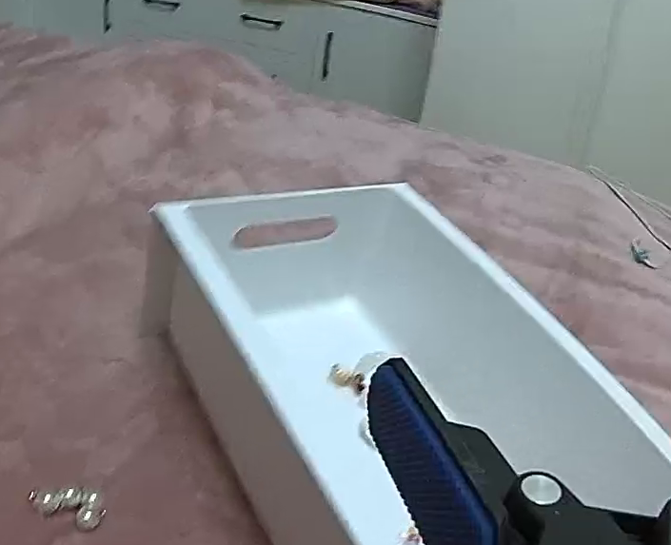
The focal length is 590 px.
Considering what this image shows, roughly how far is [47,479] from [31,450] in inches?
0.79

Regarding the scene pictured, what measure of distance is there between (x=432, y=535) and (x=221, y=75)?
2.335ft

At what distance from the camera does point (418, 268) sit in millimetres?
396

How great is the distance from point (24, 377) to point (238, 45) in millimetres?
1574

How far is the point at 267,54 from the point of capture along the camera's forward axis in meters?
1.661

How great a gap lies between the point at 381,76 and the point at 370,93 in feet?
0.198

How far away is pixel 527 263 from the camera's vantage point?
21.00 inches

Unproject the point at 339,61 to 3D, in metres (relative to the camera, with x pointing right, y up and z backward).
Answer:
(0.030, 0.596, -1.607)

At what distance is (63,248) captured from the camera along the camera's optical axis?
0.390 metres

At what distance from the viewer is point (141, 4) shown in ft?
5.546

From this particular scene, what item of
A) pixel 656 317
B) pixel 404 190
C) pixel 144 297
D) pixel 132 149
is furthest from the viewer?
pixel 132 149

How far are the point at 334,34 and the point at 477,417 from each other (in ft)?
4.676

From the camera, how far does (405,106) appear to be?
160.5 centimetres

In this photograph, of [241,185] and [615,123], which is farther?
[615,123]

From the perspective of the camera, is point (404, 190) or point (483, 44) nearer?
point (404, 190)

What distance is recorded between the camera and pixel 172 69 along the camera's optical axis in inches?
25.94

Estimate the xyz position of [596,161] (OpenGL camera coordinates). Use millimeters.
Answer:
(617, 230, -1243)

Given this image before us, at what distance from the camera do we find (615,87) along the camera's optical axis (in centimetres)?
115.2

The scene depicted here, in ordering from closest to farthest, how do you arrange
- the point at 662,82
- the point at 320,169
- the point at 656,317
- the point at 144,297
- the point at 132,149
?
the point at 144,297, the point at 656,317, the point at 132,149, the point at 320,169, the point at 662,82

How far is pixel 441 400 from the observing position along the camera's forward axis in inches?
15.27

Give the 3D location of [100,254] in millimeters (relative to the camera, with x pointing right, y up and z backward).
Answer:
(-167, 12, -394)

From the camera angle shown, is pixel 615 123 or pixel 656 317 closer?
pixel 656 317

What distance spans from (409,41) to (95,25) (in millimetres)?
1082
